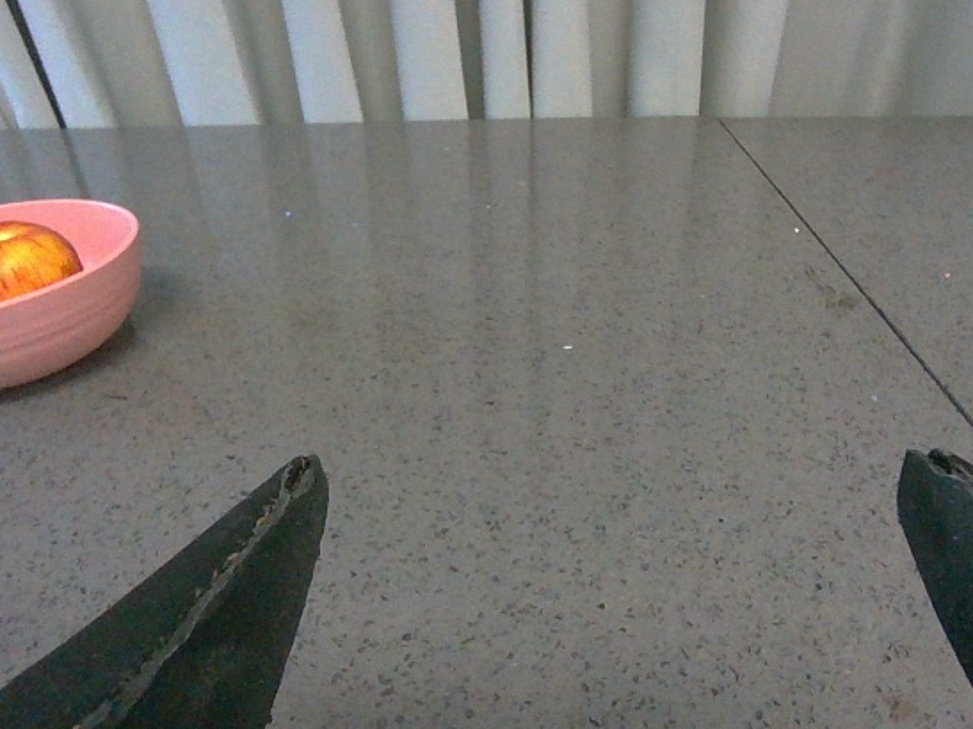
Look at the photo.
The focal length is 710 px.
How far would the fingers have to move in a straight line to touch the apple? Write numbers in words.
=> Thirteen inches.
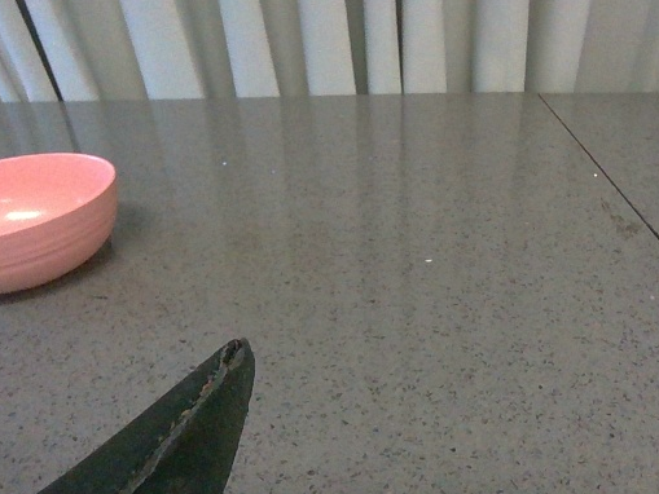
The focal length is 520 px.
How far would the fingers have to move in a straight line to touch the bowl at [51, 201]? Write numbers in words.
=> Sixteen inches.
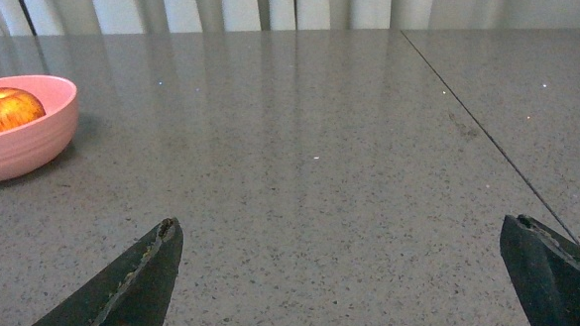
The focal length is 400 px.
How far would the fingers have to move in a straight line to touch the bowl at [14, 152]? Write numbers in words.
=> Eleven inches.
